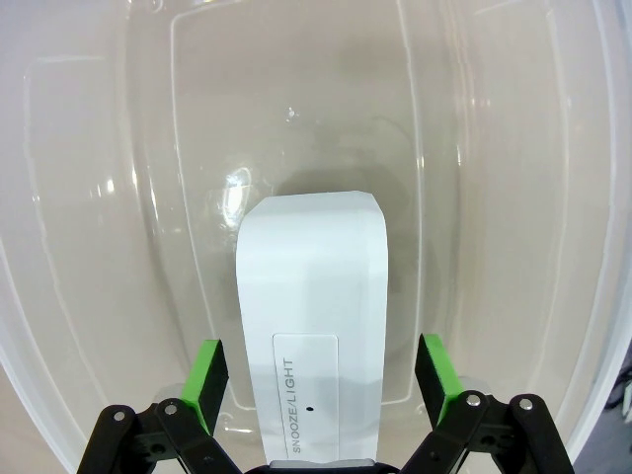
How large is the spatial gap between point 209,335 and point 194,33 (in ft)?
0.53

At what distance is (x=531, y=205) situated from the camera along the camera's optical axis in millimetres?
161

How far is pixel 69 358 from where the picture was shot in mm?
211

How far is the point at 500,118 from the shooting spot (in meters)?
0.15

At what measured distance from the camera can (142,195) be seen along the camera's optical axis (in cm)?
17.2

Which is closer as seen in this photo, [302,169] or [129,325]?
[302,169]

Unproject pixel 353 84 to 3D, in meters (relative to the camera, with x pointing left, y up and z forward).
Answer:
(-0.016, 0.073, 0.153)

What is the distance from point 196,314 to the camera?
0.632ft

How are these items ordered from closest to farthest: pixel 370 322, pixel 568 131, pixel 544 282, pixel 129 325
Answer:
pixel 370 322 < pixel 568 131 < pixel 544 282 < pixel 129 325

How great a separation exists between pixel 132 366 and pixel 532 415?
0.23 meters

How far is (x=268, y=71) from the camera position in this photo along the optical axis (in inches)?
6.01

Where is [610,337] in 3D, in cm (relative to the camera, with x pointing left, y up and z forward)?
(-9.5, -3.0, 8.5)

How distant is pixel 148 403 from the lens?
0.715 ft

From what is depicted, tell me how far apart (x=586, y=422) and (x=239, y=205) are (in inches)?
7.03

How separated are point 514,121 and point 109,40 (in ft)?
0.69

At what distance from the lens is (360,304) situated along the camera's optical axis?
10.7 cm

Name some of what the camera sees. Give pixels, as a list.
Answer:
- unwrapped clock [310, 317]

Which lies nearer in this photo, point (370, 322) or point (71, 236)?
point (370, 322)
